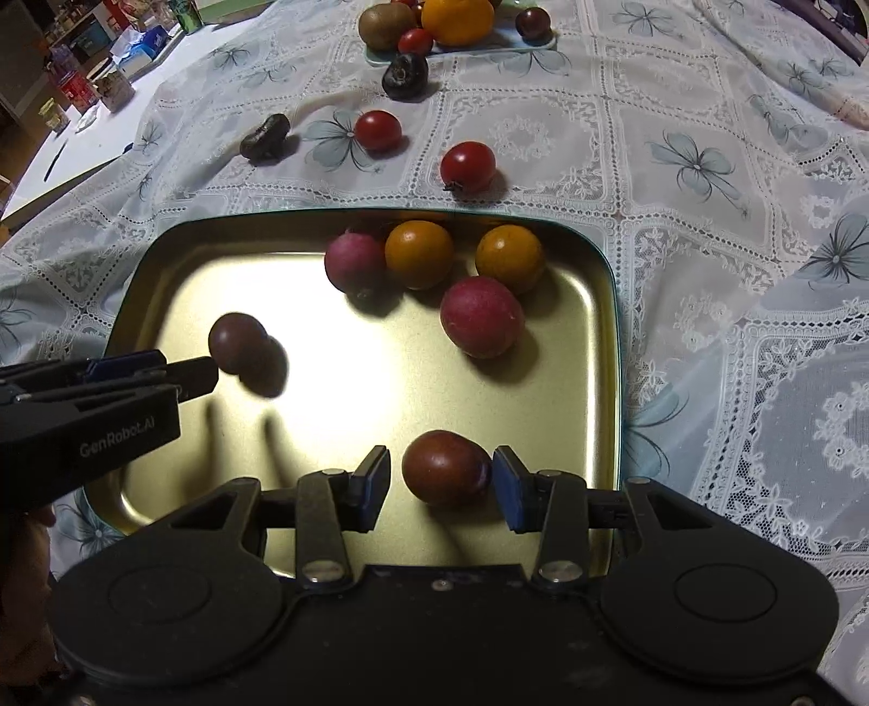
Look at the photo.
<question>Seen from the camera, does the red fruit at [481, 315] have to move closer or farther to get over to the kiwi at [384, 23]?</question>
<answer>Farther</answer>
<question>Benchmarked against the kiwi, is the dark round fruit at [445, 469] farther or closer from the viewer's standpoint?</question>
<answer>Closer</answer>
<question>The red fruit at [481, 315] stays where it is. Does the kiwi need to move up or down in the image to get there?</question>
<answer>Down</answer>
